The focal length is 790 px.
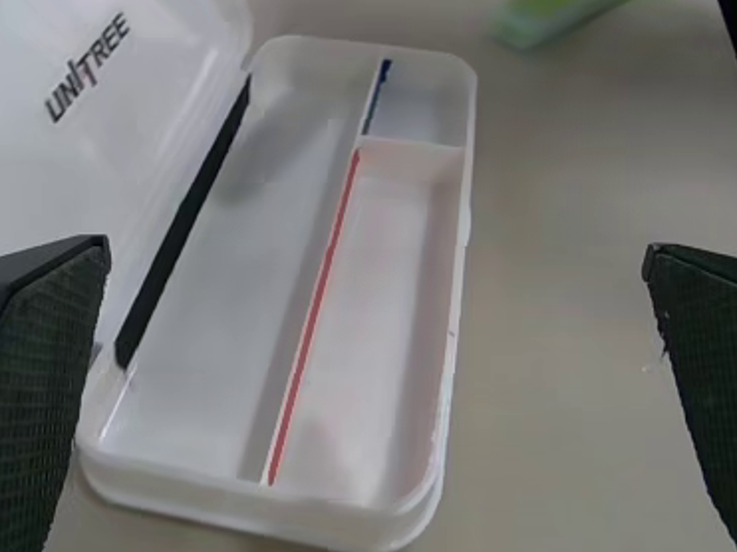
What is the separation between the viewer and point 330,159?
0.286 m

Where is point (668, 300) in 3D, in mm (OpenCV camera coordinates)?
(38, 3, 102)

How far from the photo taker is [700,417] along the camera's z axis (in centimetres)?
9.2

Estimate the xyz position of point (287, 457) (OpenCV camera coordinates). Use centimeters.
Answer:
(-2.1, 4.7, 20.5)

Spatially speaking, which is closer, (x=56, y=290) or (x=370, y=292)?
(x=56, y=290)

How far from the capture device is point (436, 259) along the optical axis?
252mm

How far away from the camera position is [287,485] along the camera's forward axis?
7.84 inches

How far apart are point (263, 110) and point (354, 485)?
0.160m

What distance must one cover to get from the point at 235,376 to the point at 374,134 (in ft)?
0.372

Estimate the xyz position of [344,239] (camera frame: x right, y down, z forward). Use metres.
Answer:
(-0.008, -0.012, 0.259)

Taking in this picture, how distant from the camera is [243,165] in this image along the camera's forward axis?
11.04 inches

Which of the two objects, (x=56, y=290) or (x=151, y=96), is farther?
(x=151, y=96)

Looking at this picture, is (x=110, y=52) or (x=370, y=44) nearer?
(x=110, y=52)

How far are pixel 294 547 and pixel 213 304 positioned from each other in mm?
79

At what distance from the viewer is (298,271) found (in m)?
0.251

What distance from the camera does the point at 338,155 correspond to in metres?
0.288

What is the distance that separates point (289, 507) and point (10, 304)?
12.0 cm

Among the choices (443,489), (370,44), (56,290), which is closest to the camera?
(56,290)

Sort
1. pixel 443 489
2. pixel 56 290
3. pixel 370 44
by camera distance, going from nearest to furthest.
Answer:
pixel 56 290 → pixel 443 489 → pixel 370 44

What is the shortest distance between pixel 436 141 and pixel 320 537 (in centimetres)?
15.5

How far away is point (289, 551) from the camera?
0.615 ft

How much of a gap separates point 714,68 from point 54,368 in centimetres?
33.6

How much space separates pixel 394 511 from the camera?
17.7 centimetres
